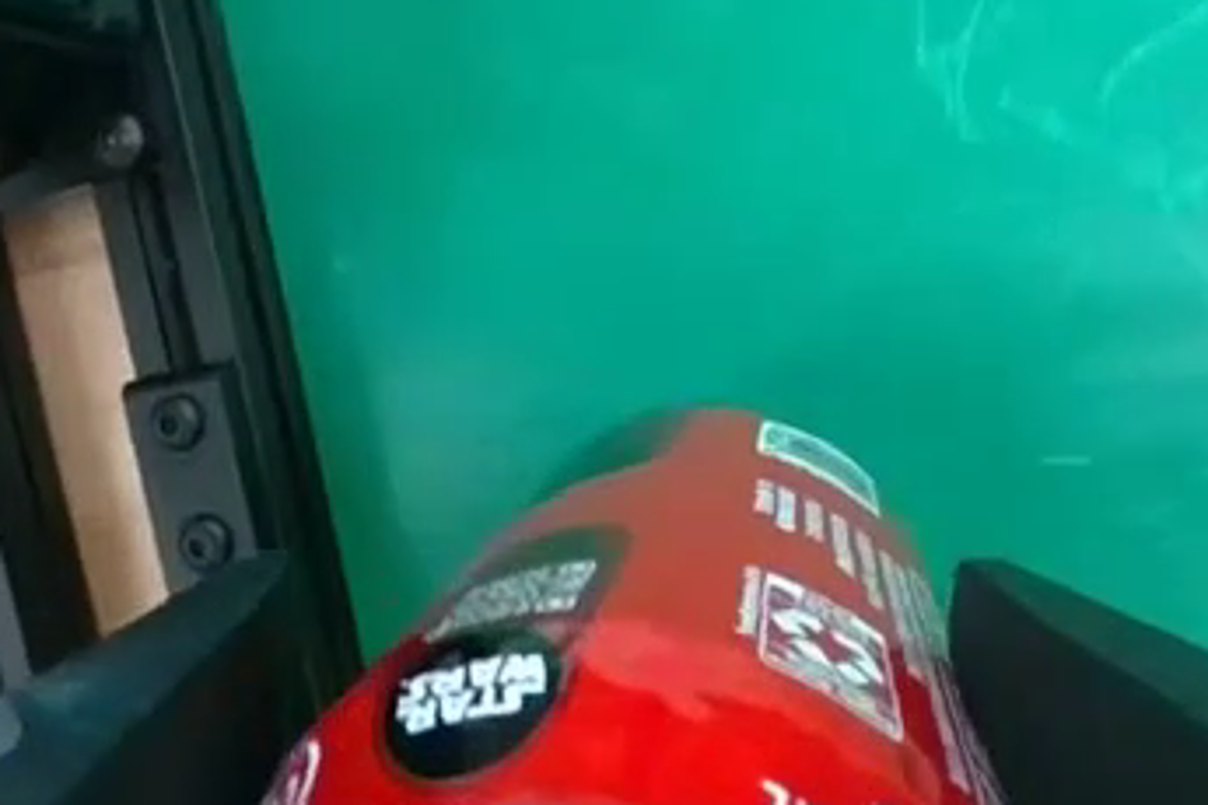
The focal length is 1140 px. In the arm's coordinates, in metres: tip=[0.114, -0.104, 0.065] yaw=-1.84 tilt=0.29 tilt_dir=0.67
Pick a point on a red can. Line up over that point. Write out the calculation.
Red can: at (670, 729)
Where the gripper would land: (626, 603)
Error right in the image: about 0.008 m
Error up in the image: about 0.005 m, ignoring height (the point only appears below the landing spot because of the viewpoint)
Image right, in the arm's axes = (cos(yaw), sin(yaw)) = (cos(-1.84), sin(-1.84)) = (-0.266, -0.964)
Image up, in the arm's axes = (-sin(yaw), cos(yaw)) = (0.964, -0.266)
Move = error right * image right + error up * image up = 0.008 * (-0.266, -0.964) + 0.005 * (0.964, -0.266) = (0.003, -0.009) m
Goal = tip + move = (0.114, -0.104) + (0.003, -0.009) = (0.117, -0.113) m
Length of the move = sqrt(0.003^2 + (-0.009)^2) = 0.009 m
Already lined up (within 0.02 m)? 0.009 < 0.02, so yes
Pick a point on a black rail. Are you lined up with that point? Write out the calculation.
Black rail: at (215, 365)
Where the gripper would land: (626, 603)
Error right in the image: about -0.073 m
Error up in the image: about 0.013 m
Image right, in the arm's axes = (cos(yaw), sin(yaw)) = (cos(-1.84), sin(-1.84)) = (-0.266, -0.964)
Image up, in the arm's axes = (-sin(yaw), cos(yaw)) = (0.964, -0.266)
Move = error right * image right + error up * image up = -0.073 * (-0.266, -0.964) + 0.013 * (0.964, -0.266) = (0.032, 0.067) m
Goal = tip + move = (0.114, -0.104) + (0.032, 0.067) = (0.146, -0.037) m
Length of the move = sqrt(0.032^2 + 0.067^2) = 0.074 m
Lined up (within 0.02 m)? 0.074 >= 0.02, so no
